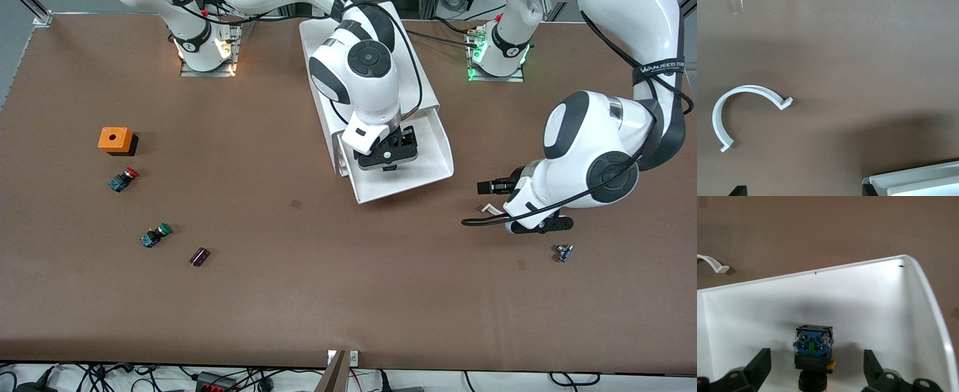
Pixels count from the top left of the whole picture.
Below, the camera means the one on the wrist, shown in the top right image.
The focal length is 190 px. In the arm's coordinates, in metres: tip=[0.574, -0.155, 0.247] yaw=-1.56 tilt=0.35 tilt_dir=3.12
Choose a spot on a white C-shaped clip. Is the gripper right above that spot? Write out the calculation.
White C-shaped clip: at (747, 88)
Spot straight below the gripper: (813, 93)
Error right in the image ≈ -0.128 m
Error up in the image ≈ 0.017 m
Image right, in the arm's axes = (cos(yaw), sin(yaw)) = (cos(-1.56), sin(-1.56)) = (0.011, -1.000)
Image up, in the arm's axes = (-sin(yaw), cos(yaw)) = (1.000, 0.011)
Move = error right * image right + error up * image up = -0.128 * (0.011, -1.000) + 0.017 * (1.000, 0.011) = (0.016, 0.128) m
New position = tip + move = (0.574, -0.155) + (0.016, 0.128) = (0.590, -0.027) m
Length of the move = sqrt(0.016^2 + 0.128^2) = 0.129 m
Lined up (within 0.02 m)? 0.129 >= 0.02, so no
